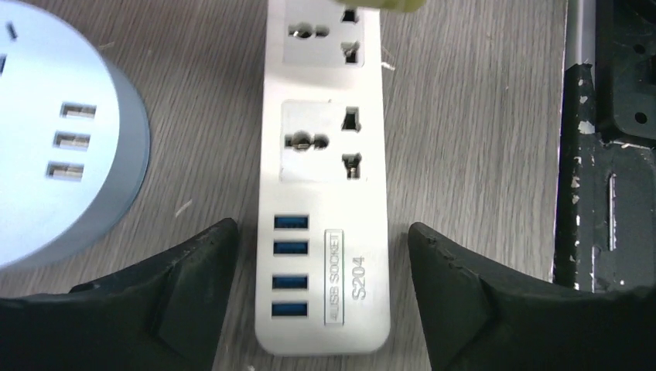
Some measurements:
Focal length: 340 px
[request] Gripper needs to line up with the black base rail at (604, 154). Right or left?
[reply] right
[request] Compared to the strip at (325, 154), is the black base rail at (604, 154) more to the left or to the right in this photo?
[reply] right
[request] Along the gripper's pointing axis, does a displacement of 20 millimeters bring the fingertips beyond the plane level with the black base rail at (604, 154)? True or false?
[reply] false
